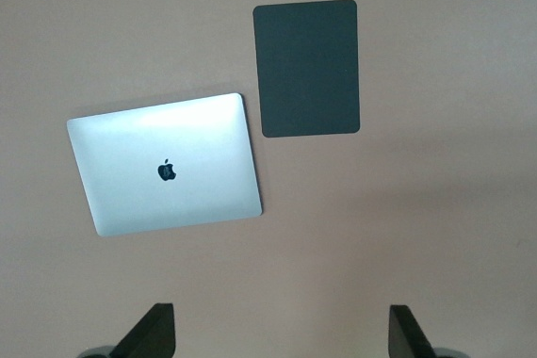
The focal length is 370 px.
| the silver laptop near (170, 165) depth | 24.5 inches. |
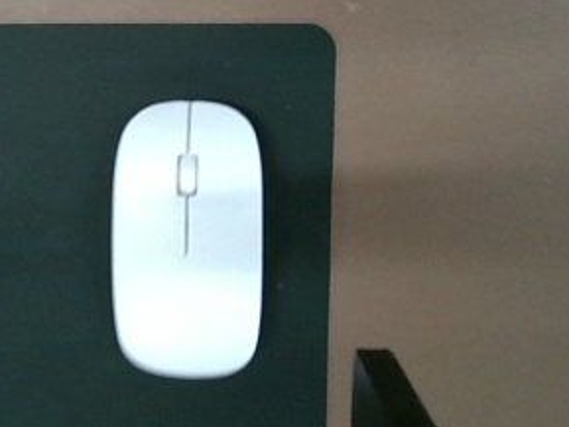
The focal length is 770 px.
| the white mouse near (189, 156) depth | 11.2 inches. |
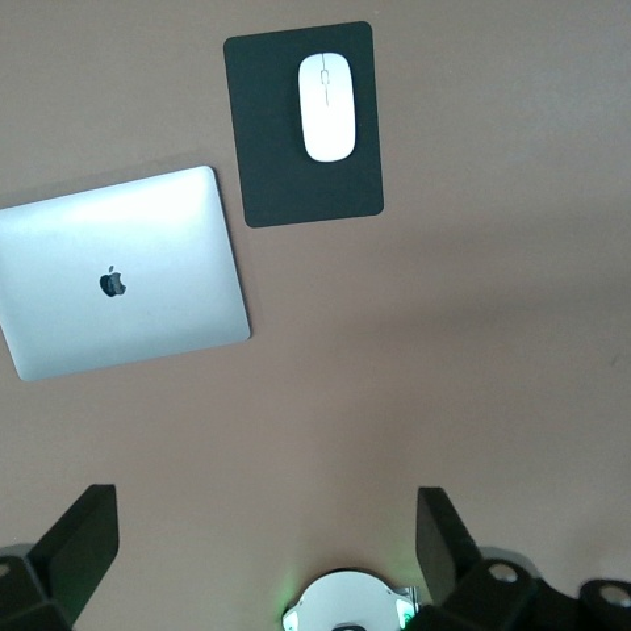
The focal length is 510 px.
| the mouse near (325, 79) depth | 21.5 inches. |
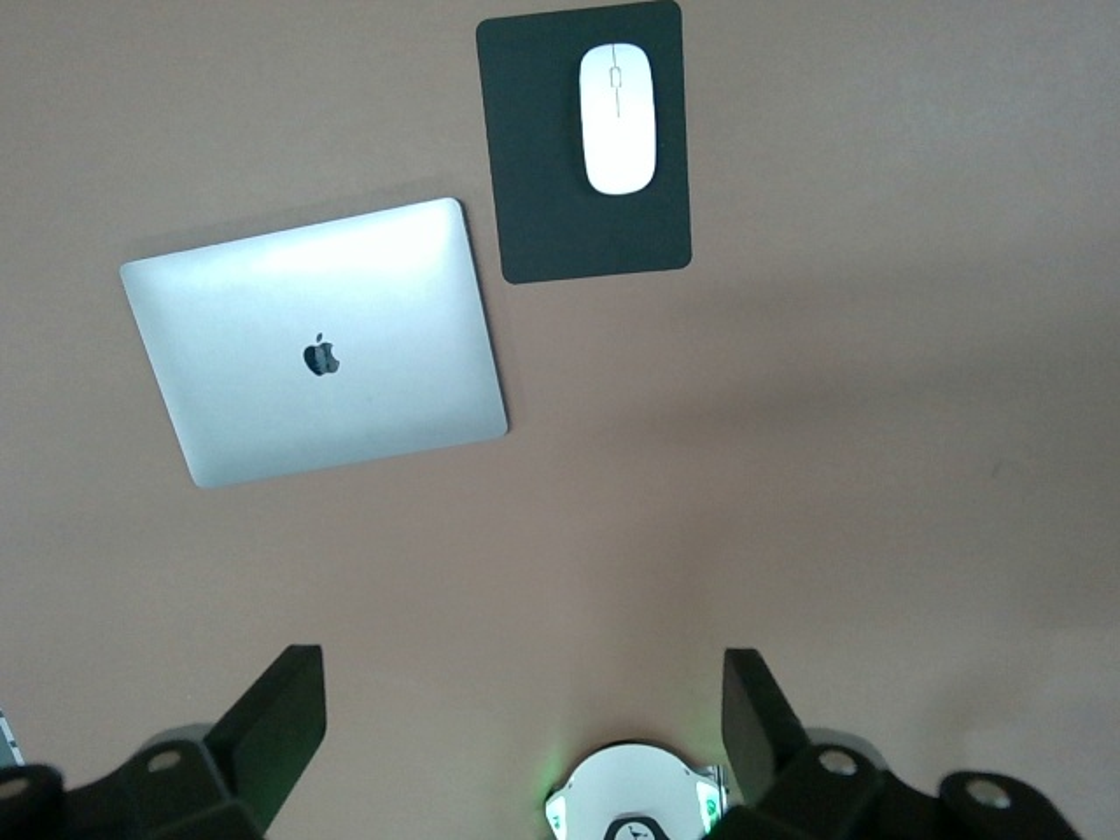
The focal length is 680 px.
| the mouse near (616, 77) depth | 20.8 inches. |
